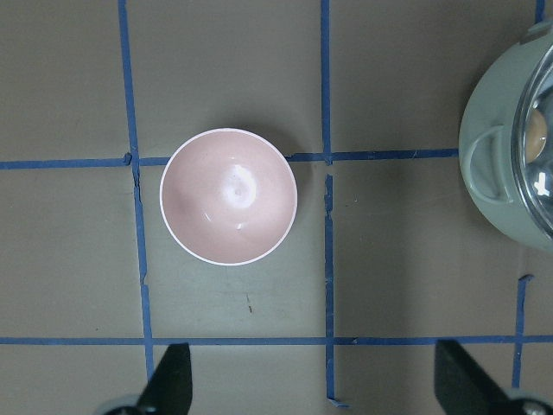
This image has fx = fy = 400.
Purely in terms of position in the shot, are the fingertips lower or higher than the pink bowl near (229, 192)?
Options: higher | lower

lower

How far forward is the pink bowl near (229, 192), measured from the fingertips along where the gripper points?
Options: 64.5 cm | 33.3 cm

33.3 cm

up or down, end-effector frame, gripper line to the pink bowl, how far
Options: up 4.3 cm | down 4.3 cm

up 4.3 cm

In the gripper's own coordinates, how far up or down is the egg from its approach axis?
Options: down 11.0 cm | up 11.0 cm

up 11.0 cm

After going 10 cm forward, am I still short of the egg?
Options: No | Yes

Yes

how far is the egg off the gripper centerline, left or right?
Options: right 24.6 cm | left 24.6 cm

right 24.6 cm

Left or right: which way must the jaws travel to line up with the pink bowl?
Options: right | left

left

